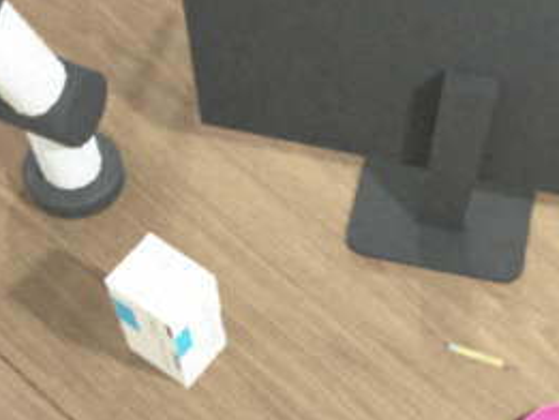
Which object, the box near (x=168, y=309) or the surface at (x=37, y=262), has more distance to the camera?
The surface at (x=37, y=262).
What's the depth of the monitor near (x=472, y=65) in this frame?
1087 mm.
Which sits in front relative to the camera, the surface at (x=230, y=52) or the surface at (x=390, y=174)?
The surface at (x=230, y=52).
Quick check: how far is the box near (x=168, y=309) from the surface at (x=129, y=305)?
51 mm.
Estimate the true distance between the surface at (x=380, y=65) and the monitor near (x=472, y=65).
97 mm.
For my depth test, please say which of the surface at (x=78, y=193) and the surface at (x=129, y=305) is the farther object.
The surface at (x=78, y=193).
